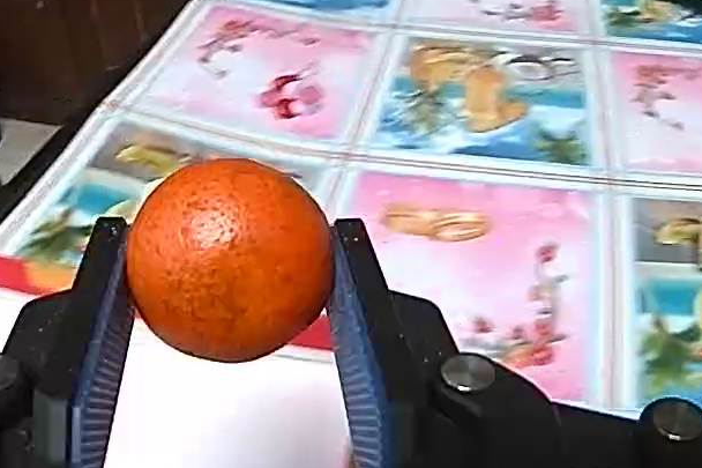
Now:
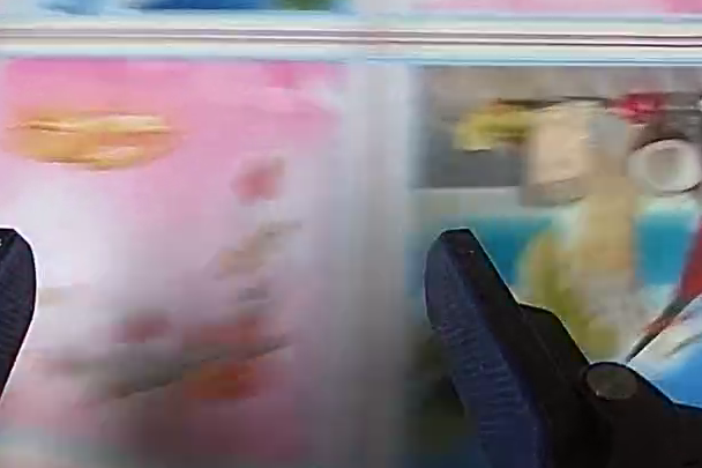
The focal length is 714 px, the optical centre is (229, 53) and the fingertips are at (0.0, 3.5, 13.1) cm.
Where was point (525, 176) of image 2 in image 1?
[696, 258]
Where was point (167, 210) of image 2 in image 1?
[488, 265]
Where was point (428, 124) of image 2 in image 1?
[640, 229]
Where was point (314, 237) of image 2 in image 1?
[579, 283]
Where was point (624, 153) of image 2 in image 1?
out of view
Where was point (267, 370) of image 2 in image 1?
[558, 350]
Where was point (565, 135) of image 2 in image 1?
out of view
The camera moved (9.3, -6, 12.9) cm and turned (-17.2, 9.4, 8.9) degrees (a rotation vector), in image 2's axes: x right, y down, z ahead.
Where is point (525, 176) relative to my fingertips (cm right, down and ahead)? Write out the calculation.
In image 1: (696, 258)
Lens distortion: too large to triangulate
Estimated depth ≈ 19.2 cm
Right of the camera ≈ 8.6 cm
Down from the camera ≈ 3.6 cm
Offset = (right, down, depth) - fingertips = (8.6, 3.6, 19.2) - (0.0, 3.5, 13.1) = (8.6, 0.1, 6.1) cm
Between the fingers? no
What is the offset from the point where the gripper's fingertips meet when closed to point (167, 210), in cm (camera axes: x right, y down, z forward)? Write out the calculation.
In image 1: (488, 265)
Lens distortion: too large to triangulate
Estimated depth ≈ 20.4 cm
Right of the camera = (x - centre x) × depth / focal length = (167 - 229) × 20.4 / 714 = -1.8 cm
Down from the camera = (y - centre y) × depth / focal length = (210 - 53) × 20.4 / 714 = 4.5 cm
Offset = (right, down, depth) - fingertips = (-1.8, 4.5, 20.4) - (0.0, 3.5, 13.1) = (-1.8, 1.0, 7.3) cm
Between the fingers? no
